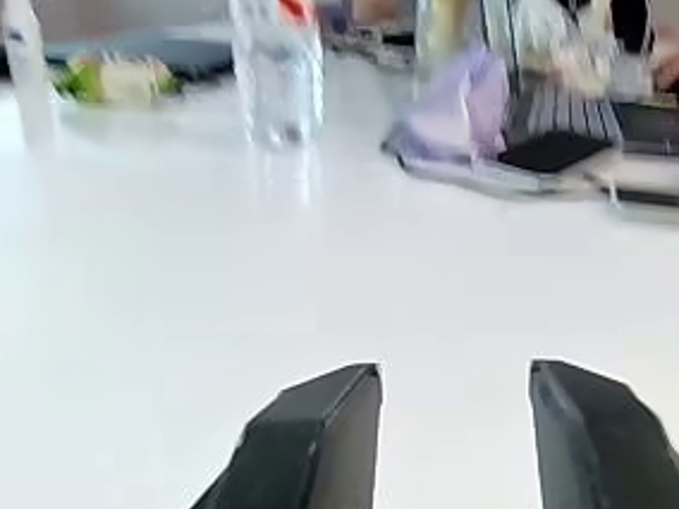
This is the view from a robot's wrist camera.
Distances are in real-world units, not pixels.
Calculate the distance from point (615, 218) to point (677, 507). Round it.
46 cm
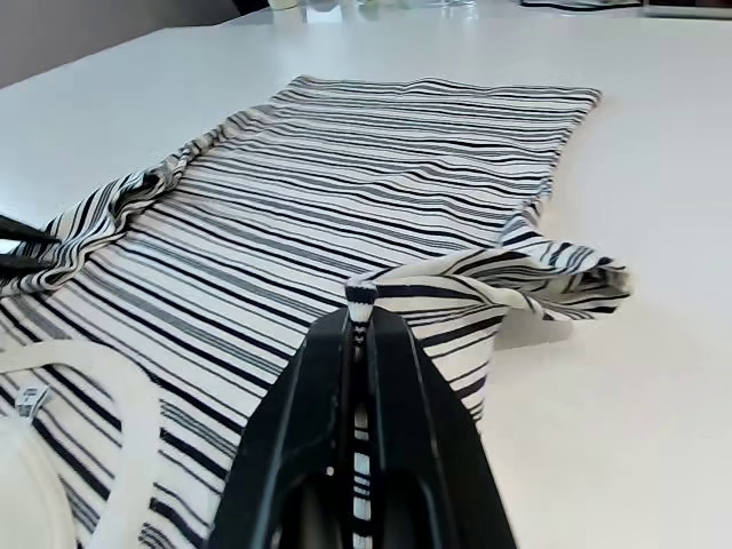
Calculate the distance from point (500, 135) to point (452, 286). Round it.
19 cm
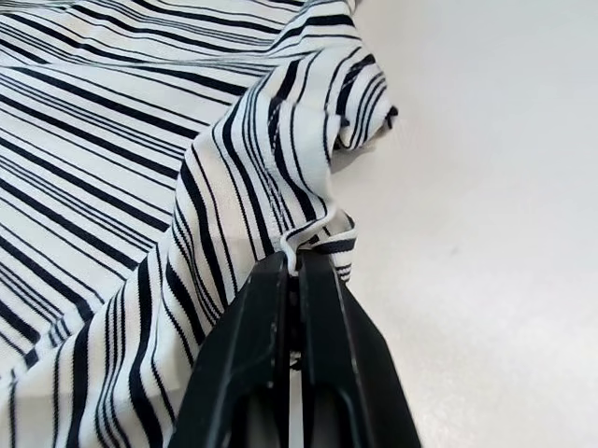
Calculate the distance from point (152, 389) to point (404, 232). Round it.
10 cm
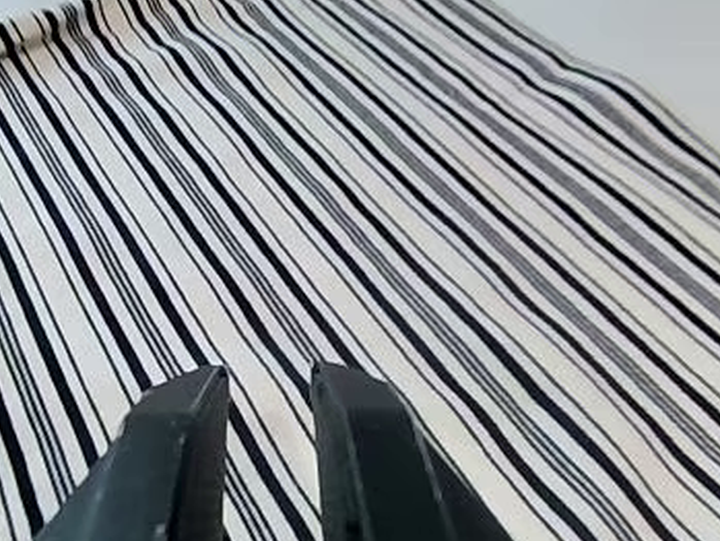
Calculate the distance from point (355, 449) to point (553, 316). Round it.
15 cm
